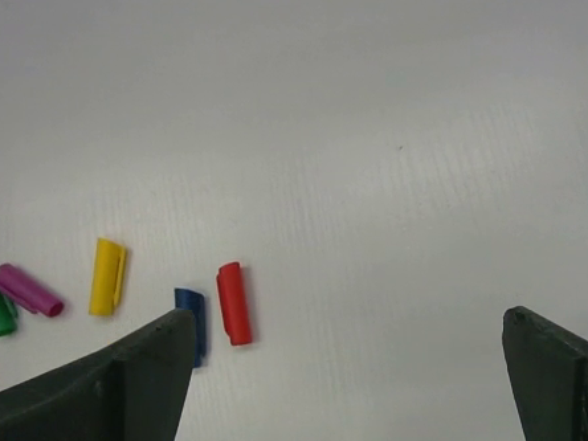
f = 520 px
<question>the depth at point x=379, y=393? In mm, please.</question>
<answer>Around 246 millimetres.</answer>
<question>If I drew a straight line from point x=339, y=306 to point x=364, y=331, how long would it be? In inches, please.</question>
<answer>Straight line: 0.7 inches.</answer>
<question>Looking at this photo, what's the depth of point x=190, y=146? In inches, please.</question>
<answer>11.9 inches from the camera.</answer>
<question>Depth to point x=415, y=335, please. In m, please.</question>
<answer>0.249 metres from the camera.</answer>
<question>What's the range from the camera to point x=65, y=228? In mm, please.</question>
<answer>Point x=65, y=228 sits about 308 millimetres away.</answer>
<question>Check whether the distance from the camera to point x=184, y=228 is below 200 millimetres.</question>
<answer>No</answer>
